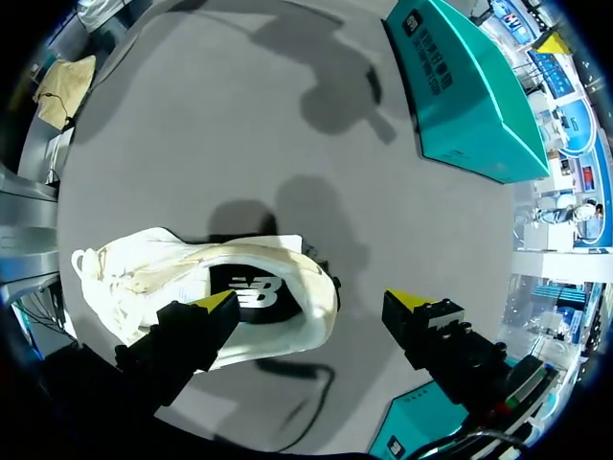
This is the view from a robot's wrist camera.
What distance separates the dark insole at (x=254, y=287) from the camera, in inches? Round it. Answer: 7 inches
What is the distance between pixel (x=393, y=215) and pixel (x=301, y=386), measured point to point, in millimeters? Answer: 259 millimeters
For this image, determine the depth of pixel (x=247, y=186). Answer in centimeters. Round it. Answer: 21 centimeters
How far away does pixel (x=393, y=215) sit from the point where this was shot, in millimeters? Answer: 238 millimeters
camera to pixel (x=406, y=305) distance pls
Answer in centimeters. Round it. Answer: 8 centimeters
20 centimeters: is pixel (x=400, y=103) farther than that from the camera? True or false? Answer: True
